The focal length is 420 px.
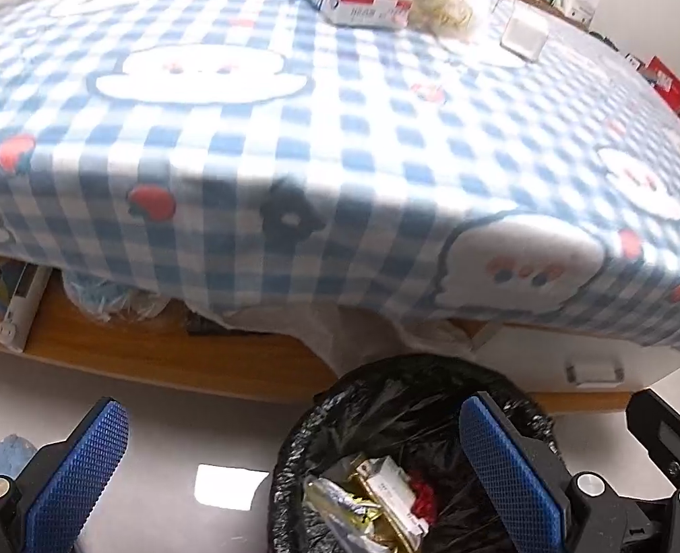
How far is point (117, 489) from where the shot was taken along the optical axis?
441 millimetres

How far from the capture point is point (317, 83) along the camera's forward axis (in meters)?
0.22

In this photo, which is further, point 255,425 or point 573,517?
point 255,425

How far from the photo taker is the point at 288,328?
392 millimetres

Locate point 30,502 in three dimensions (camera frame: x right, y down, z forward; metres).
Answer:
(-0.058, 0.043, 0.054)

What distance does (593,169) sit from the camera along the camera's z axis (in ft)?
0.81

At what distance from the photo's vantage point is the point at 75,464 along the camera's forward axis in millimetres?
70

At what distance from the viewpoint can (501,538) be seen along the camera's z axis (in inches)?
13.87

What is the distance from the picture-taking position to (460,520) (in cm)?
42.3

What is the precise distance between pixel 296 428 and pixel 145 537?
324 millimetres

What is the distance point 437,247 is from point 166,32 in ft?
0.74

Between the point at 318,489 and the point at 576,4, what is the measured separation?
1.86 metres

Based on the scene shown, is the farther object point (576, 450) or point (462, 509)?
point (576, 450)

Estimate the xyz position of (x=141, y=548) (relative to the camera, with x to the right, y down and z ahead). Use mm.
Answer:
(-247, 354, 407)

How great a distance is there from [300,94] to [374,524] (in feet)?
1.60

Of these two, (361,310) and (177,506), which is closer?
(361,310)

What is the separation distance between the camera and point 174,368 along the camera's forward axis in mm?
406

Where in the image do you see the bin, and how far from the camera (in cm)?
[404,514], 46.7 cm
